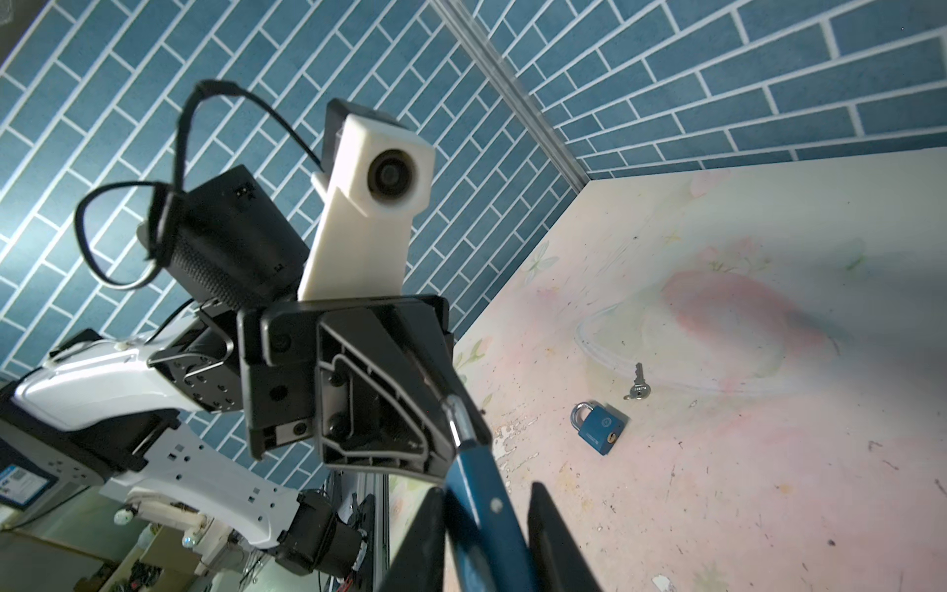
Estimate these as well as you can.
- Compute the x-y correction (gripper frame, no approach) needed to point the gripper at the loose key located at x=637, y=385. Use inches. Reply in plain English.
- Go 6.6 inches right and 5.5 inches down.
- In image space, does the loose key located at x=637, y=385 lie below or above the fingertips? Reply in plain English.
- In the frame, the loose key located at x=637, y=385 is above the fingertips.
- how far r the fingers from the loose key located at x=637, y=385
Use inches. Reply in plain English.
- 12.3 inches in a straight line.
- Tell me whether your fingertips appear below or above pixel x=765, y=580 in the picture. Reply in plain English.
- The fingertips appear above pixel x=765, y=580 in the picture.
